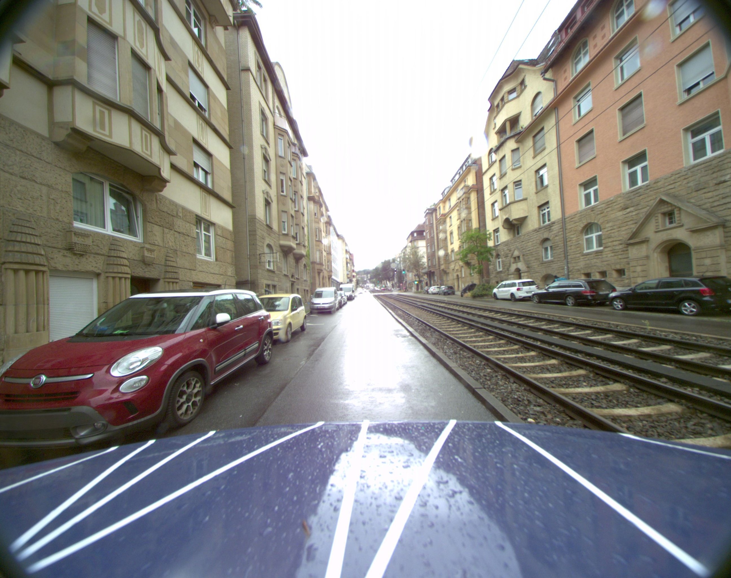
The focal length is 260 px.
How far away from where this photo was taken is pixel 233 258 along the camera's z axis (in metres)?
13.4

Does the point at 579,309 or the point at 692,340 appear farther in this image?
the point at 579,309

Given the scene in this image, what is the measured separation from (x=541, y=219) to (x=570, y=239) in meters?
4.15

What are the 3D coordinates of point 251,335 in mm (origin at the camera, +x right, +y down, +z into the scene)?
(-2258, 862, 5046)

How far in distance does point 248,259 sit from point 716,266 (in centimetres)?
2392

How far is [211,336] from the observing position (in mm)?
3695

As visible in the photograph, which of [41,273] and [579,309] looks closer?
[41,273]

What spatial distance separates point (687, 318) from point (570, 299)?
5.23 meters

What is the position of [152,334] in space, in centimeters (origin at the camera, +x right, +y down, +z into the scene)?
(-373, 73, 446)

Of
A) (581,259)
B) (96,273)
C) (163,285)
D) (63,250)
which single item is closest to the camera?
(63,250)

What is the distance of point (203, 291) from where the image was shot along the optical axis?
1092cm

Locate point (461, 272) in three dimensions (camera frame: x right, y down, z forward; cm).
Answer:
(1593, -328, 4340)

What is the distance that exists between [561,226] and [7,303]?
1118 inches

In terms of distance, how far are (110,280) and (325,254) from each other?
37.9 m

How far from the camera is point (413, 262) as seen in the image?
5997cm

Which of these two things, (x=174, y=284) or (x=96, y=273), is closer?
(x=96, y=273)

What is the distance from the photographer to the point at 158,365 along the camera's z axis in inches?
111

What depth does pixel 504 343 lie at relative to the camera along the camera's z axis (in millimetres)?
7251

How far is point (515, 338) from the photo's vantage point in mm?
7698

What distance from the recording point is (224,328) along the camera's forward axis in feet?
12.6

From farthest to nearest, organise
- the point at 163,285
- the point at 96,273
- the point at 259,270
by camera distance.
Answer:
1. the point at 259,270
2. the point at 163,285
3. the point at 96,273

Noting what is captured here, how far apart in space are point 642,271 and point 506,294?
7787 mm

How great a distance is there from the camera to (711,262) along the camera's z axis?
38.8ft
